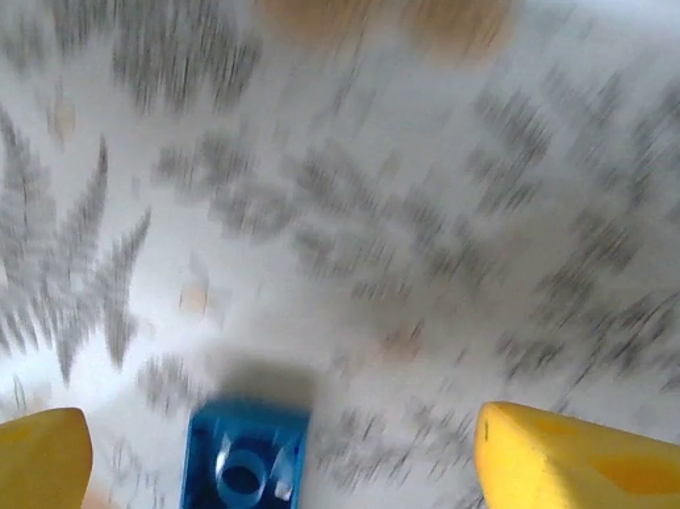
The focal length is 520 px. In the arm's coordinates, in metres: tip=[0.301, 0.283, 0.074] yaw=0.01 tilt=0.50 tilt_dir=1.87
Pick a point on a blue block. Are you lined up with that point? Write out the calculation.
Blue block: pixel (245, 447)
Going straight down, the gripper lands at: (313, 362)
Offset right in the image ≈ -0.017 m
Offset up in the image ≈ -0.019 m
Image right, in the arm's axes = (cos(yaw), sin(yaw)) = (cos(0.01), sin(0.01)) = (1.000, 0.010)
Image up, in the arm's axes = (-sin(yaw), cos(yaw)) = (-0.010, 1.000)
Move = offset right × image right + offset up × image up = -0.017 × (1.000, 0.010) + (-0.019) × (-0.010, 1.000) = (-0.017, -0.019) m
Target = tip + move = (0.301, 0.283) + (-0.017, -0.019) = (0.284, 0.264) m
Length of the move = √((-0.017)² + (-0.019)²) = 0.025 m
Lined up (within 0.02 m)? 0.025 ≥ 0.02, so no
